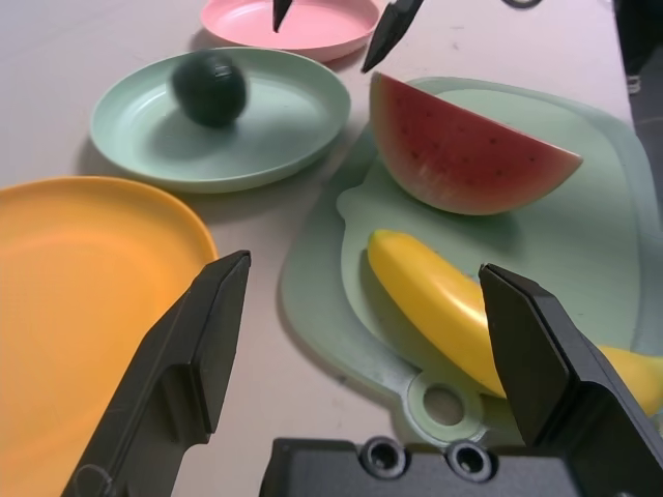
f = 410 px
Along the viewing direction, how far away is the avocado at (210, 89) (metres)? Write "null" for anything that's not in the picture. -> 0.292
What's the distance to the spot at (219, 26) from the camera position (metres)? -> 0.459
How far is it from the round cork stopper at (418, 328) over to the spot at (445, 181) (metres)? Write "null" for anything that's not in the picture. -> null
